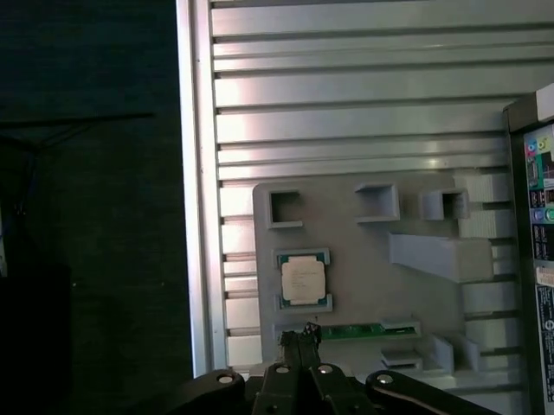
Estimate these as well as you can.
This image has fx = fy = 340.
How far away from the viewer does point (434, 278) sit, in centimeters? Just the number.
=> 36.5
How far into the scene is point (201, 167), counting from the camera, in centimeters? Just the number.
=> 37.2
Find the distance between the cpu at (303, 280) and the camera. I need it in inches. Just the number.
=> 13.6
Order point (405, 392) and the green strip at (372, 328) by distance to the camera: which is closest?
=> point (405, 392)
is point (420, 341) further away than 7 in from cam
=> yes
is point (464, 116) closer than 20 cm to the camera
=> no
